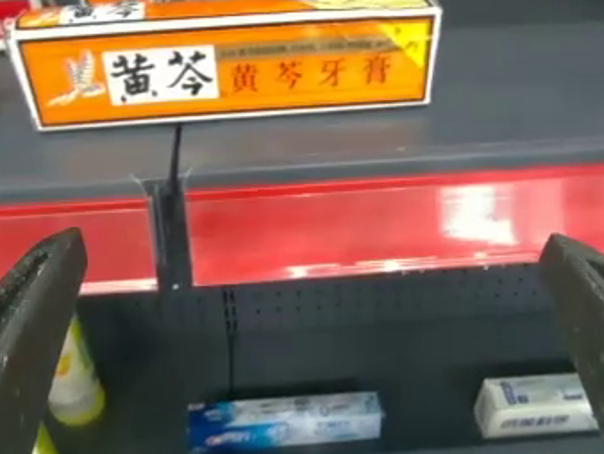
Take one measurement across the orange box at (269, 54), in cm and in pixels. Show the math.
Real span ≈ 18.8 cm
Edges: (16, 71), (437, 43)
Apparent span = √((437 − 16)² + (71 − 43)²) = 422 px
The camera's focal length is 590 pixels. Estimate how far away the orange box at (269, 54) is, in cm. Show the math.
Depth = focal length × real span ÷ apparent span = 590 × 18.8 ÷ 422 = 26.3 cm
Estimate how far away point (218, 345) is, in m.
0.716
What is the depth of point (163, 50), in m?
0.259
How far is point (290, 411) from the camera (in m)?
0.628
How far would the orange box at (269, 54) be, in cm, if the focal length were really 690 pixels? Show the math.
Depth = focal length × real span ÷ apparent span = 690 × 18.8 ÷ 422 = 30.7 cm
